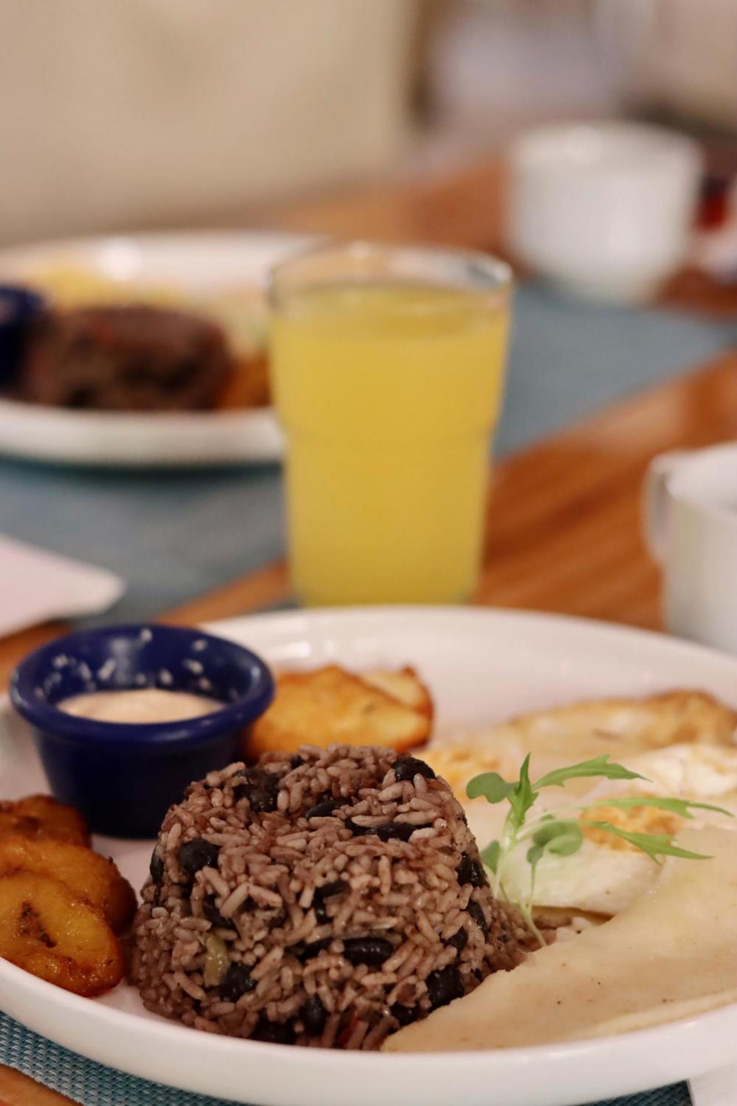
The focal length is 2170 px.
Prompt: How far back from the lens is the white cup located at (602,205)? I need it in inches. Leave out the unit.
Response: 41.9

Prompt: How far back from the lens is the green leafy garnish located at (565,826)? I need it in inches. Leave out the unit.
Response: 21.5

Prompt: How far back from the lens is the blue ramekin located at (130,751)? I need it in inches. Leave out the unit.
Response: 22.5

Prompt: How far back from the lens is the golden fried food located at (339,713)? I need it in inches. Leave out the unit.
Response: 24.3

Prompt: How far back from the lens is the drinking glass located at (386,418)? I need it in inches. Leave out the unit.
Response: 27.7

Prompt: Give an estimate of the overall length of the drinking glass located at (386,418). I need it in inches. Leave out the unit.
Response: 4.6

